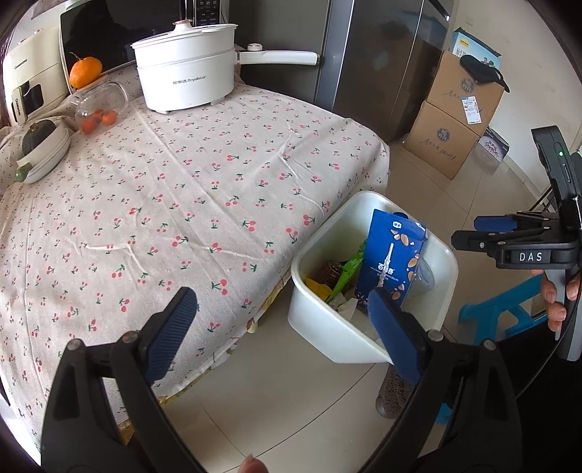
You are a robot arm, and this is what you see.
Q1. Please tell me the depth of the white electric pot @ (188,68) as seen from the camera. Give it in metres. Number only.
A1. 0.310

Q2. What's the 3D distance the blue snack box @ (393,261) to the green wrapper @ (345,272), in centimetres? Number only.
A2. 8.4

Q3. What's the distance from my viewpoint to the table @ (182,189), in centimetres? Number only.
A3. 26.3

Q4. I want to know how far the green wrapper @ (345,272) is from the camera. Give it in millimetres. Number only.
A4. 320

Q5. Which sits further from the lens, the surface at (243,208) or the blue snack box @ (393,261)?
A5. blue snack box @ (393,261)

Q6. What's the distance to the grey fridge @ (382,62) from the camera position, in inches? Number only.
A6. 19.5

